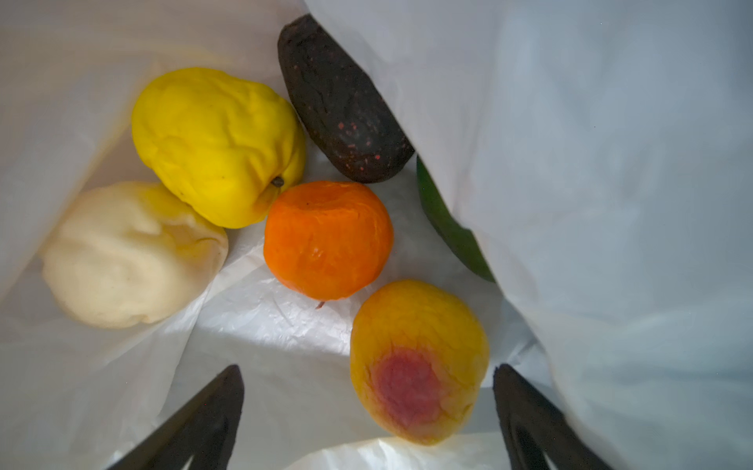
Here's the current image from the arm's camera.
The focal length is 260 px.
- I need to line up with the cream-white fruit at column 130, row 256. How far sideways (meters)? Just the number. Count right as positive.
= -0.107
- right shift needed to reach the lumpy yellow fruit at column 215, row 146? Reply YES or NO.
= NO
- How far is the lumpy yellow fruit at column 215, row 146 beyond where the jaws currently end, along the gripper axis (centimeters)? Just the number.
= 5.0
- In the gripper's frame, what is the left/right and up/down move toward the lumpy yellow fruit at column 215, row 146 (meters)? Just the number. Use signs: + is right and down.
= -0.065, -0.068
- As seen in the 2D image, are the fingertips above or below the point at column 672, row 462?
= above
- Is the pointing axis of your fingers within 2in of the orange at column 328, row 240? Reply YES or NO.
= YES
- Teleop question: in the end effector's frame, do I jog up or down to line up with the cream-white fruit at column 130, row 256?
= up
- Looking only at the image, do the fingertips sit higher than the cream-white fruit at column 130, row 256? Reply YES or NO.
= NO
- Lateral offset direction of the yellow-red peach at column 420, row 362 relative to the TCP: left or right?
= right
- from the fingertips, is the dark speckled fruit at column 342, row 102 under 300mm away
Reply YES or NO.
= YES
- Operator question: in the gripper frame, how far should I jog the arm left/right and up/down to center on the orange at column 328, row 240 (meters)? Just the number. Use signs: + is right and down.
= -0.018, -0.034
